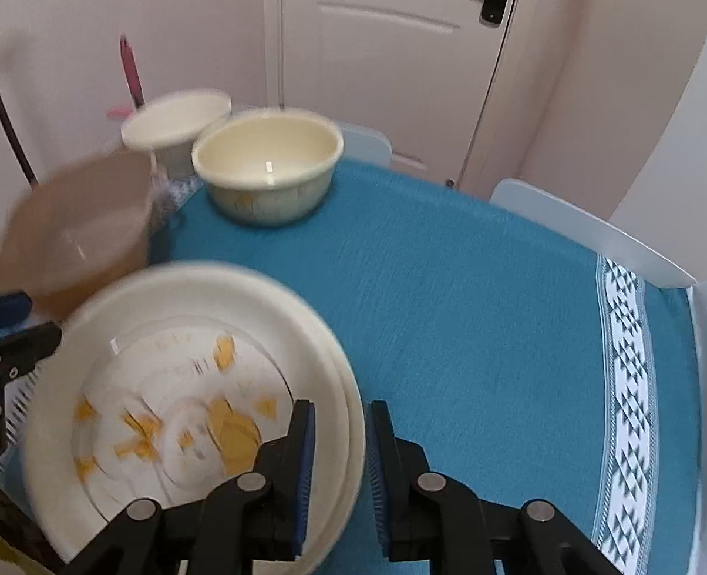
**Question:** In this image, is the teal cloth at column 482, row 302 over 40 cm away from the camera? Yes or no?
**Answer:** No.

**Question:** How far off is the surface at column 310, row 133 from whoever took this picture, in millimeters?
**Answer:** 283 mm.

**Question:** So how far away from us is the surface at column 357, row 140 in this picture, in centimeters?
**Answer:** 32.2 cm.

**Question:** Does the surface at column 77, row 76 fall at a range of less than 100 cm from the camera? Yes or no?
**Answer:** Yes.

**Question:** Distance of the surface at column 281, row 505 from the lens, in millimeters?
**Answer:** 68 mm.

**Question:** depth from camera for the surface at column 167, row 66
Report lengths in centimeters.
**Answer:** 73.9 cm.

